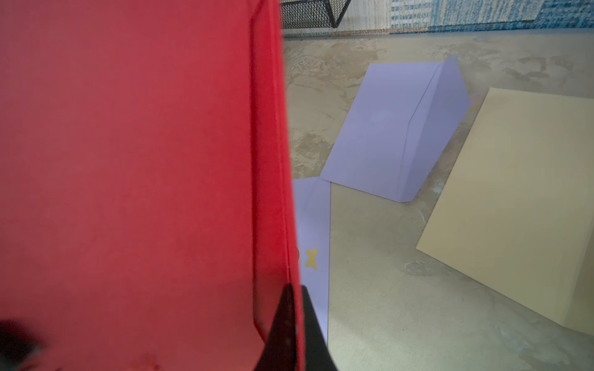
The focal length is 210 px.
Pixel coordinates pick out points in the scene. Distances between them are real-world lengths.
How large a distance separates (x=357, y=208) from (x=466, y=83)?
0.220 metres

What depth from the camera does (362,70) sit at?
1.231ft

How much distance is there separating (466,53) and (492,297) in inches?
12.19

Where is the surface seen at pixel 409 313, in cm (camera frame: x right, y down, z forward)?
(11.7, 12.1, 20.8)

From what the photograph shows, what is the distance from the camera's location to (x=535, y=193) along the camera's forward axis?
0.209m

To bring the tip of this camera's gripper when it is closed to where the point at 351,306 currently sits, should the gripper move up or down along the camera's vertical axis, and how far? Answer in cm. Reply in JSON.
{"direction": "down", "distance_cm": 7.5}

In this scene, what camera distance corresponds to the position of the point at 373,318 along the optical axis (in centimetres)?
21.8

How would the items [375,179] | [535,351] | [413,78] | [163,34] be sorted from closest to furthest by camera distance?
[163,34], [535,351], [375,179], [413,78]

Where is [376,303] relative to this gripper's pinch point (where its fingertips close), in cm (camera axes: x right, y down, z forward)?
(8.8, 6.8, 12.7)

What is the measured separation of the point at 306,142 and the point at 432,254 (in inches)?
8.95

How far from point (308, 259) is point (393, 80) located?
29.3 cm

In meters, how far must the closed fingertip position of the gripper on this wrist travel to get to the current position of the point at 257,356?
0.037

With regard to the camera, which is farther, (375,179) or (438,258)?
(375,179)

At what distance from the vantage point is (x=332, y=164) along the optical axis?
315 millimetres

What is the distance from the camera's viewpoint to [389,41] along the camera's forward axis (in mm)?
379

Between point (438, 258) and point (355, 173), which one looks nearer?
point (438, 258)

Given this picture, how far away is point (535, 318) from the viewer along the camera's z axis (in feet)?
0.576

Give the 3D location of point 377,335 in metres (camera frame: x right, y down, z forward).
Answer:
(0.085, 0.143, 0.211)

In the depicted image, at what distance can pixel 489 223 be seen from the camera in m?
0.213

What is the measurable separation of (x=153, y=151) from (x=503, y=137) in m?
0.339

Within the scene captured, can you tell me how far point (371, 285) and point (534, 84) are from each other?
0.300 m

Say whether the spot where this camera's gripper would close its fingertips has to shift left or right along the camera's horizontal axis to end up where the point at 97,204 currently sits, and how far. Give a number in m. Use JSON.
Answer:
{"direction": "left", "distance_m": 0.065}

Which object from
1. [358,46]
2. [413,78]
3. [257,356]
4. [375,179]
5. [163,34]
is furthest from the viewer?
[358,46]

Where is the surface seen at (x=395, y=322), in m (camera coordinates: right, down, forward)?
(0.103, 0.130, 0.209)

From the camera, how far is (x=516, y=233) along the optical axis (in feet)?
0.662

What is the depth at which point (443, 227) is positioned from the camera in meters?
0.227

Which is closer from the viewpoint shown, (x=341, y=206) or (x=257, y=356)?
(x=257, y=356)
